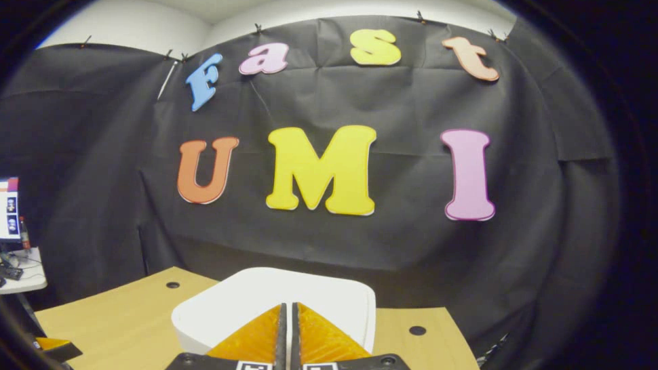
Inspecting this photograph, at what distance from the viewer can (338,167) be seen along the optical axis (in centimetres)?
65.7

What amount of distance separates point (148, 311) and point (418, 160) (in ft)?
3.236

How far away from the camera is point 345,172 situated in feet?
2.137

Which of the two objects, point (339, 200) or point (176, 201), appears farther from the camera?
point (176, 201)

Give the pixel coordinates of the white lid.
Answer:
(211, 310)

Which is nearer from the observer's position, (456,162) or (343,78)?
(456,162)

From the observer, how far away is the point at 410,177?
60.4cm

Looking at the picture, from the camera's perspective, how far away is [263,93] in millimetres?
753

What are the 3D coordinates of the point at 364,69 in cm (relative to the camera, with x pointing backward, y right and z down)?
(-67.6, 14.5, -47.8)

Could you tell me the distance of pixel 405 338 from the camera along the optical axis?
0.433 meters

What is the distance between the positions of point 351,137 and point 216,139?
0.535 m

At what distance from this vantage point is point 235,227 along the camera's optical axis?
2.351ft

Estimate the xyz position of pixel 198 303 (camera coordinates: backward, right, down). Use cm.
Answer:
(-16.9, -13.9, 14.5)

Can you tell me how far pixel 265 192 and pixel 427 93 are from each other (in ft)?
2.220

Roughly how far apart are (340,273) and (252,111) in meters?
0.733

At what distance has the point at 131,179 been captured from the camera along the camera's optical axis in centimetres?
76.7

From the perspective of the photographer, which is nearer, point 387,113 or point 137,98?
point 387,113

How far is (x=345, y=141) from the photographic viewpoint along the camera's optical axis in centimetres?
65.9
